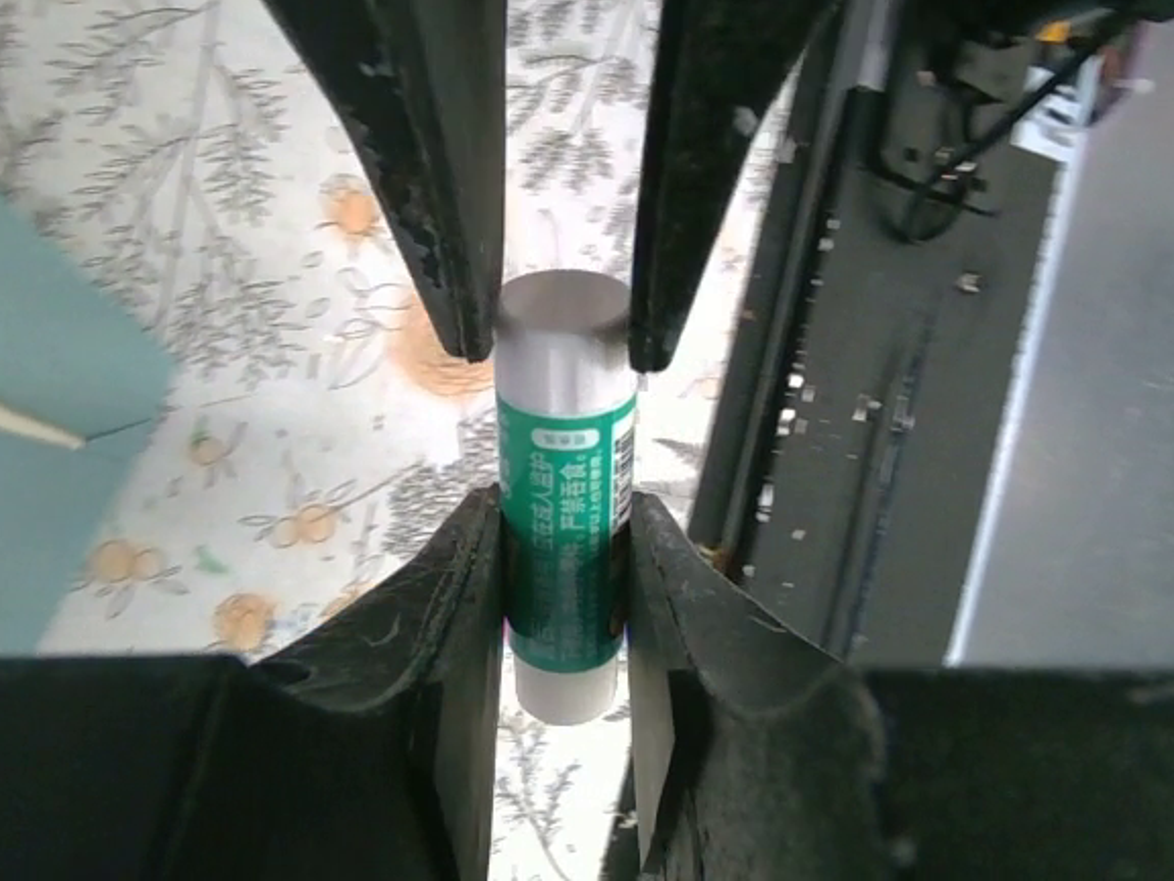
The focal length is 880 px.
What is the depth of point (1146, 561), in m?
0.45
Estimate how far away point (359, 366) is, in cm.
29.2
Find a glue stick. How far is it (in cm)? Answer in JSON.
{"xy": [567, 494], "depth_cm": 11.9}
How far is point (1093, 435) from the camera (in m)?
0.43
